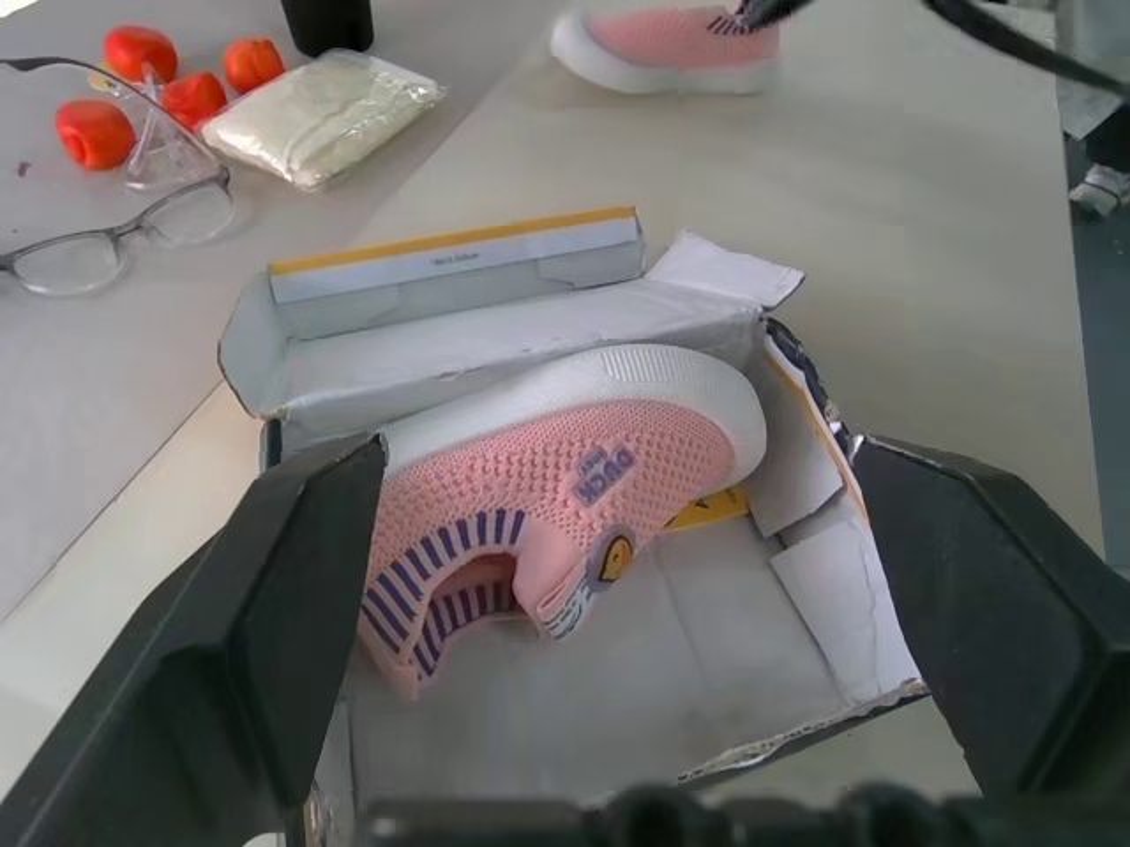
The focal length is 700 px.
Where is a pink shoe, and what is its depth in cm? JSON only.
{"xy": [527, 486], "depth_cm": 20.9}
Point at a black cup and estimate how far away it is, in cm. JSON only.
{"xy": [323, 25], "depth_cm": 43.7}
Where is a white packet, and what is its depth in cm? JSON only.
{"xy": [308, 124], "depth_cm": 37.3}
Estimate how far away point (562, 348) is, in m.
0.23
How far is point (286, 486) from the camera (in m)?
0.07
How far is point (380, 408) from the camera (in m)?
0.21
